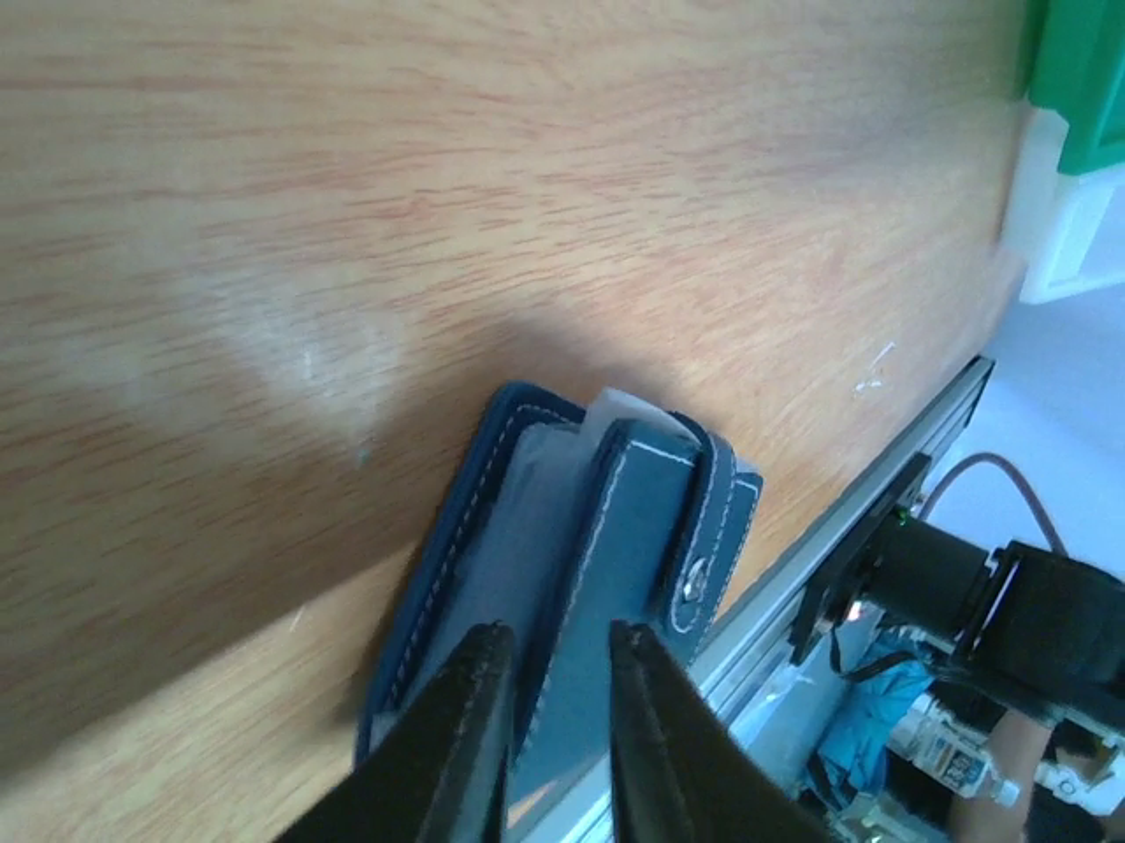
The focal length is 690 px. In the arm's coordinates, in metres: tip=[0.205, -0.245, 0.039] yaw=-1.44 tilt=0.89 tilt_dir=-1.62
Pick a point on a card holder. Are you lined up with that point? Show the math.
Card holder: at (635, 534)
Where the gripper would land if lowered straight down: (530, 637)
Offset right in the image: about 0.022 m
Offset up in the image: about 0.006 m
Image right, in the arm's axes = (cos(yaw), sin(yaw)) = (cos(-1.44), sin(-1.44)) = (0.130, -0.991)
Image up, in the arm's axes = (-sin(yaw), cos(yaw)) = (0.991, 0.130)
Move = offset right * image right + offset up * image up = 0.022 * (0.130, -0.991) + 0.006 * (0.991, 0.130) = (0.009, -0.021) m
New position = tip + move = (0.205, -0.245) + (0.009, -0.021) = (0.214, -0.266) m
Length of the move = sqrt(0.009^2 + (-0.021)^2) = 0.023 m
Lined up (within 0.02 m)? 0.023 >= 0.02, so no
